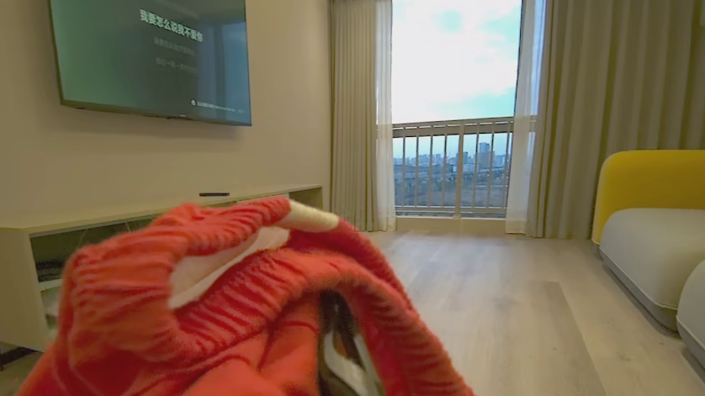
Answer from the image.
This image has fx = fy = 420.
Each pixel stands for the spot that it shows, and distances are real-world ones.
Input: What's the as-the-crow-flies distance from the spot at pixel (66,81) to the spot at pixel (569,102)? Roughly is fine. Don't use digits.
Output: three hundred fifteen centimetres
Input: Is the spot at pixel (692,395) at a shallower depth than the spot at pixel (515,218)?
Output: yes
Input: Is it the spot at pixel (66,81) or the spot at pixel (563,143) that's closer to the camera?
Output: the spot at pixel (66,81)
